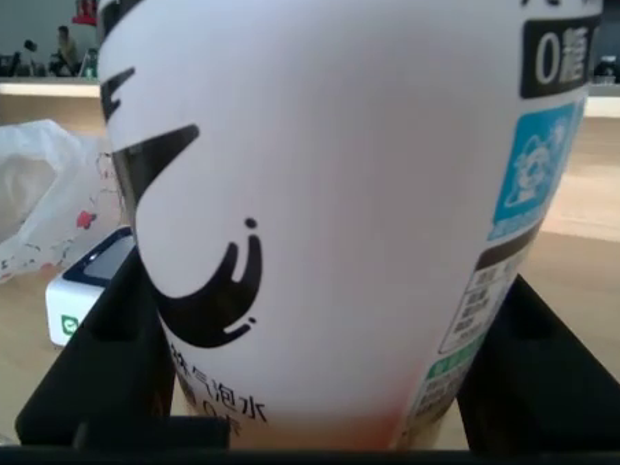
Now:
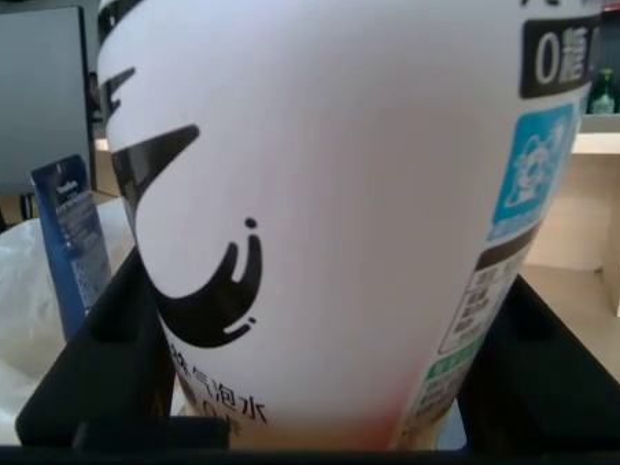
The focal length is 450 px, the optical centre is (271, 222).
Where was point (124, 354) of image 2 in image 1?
on the gripper
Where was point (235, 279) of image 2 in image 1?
on the gripper
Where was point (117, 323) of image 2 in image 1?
on the gripper
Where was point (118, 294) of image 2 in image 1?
on the gripper
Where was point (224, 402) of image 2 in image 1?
on the gripper
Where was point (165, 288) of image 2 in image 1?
on the gripper
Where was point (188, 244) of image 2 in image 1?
on the gripper
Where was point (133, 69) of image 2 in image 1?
on the gripper
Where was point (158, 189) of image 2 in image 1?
on the gripper
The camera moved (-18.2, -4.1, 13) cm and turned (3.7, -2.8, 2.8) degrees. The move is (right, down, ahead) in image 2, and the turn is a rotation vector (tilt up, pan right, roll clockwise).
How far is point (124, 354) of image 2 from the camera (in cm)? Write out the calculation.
Same point in image 1: it moves with the camera, so can't triangulate
Depth: about 7.9 cm
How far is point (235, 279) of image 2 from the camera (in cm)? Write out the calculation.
Same point in image 1: it moves with the camera, so can't triangulate
Depth: about 6.4 cm
